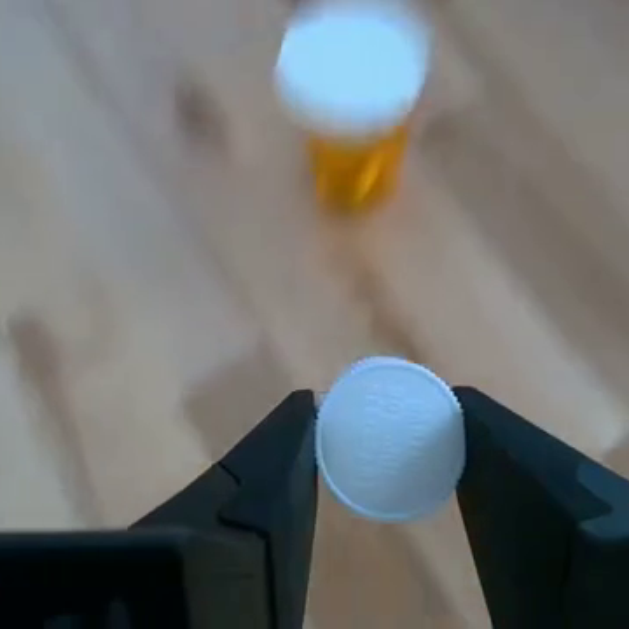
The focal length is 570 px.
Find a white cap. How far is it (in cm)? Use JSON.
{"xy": [390, 446], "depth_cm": 9.3}
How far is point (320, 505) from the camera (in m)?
0.199
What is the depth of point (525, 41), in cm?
24.5
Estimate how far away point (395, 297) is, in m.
0.217
